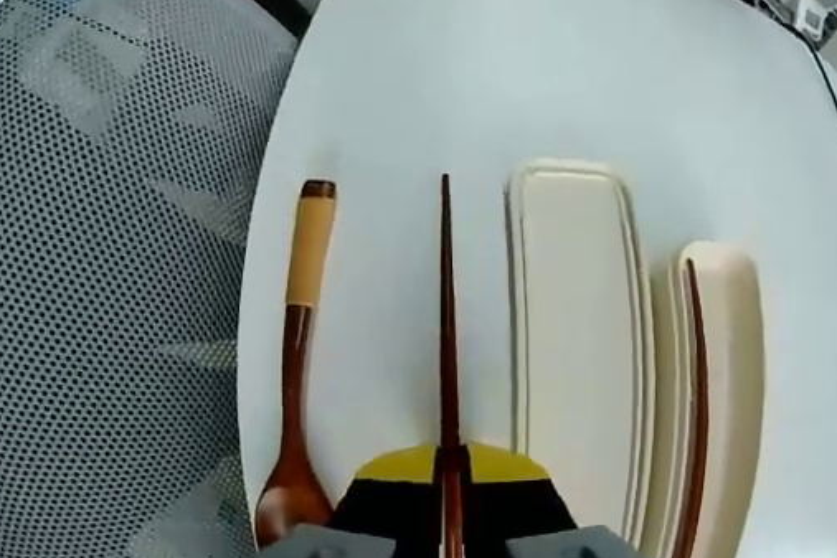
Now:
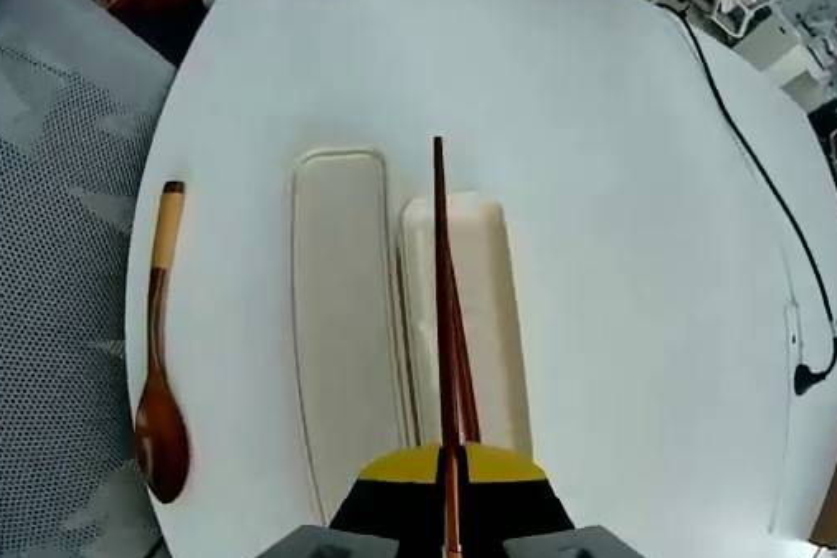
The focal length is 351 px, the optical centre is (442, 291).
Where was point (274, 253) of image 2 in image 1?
[486, 297]
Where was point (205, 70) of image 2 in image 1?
[338, 47]
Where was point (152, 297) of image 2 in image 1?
[291, 348]
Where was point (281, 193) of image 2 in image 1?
[488, 215]
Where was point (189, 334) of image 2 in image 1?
[349, 399]
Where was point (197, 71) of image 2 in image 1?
[327, 47]
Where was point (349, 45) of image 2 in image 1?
[530, 36]
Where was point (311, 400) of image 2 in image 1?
hidden
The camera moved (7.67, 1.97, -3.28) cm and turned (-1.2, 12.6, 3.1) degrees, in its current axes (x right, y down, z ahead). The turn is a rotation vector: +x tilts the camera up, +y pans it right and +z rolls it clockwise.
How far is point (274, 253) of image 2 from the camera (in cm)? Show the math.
Match in image 1: (486, 297)
Lens distortion: too large to triangulate
Estimated depth ≈ 17.2 cm
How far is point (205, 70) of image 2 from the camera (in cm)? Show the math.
Match in image 1: (338, 47)
Lens distortion: too large to triangulate
Estimated depth ≈ 18.3 cm
